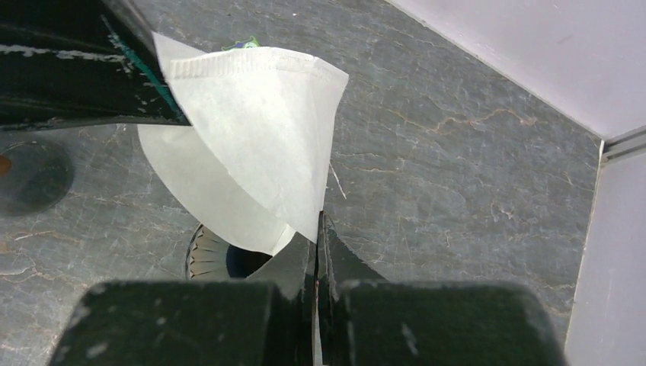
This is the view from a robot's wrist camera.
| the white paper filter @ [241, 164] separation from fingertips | 1.9 inches |
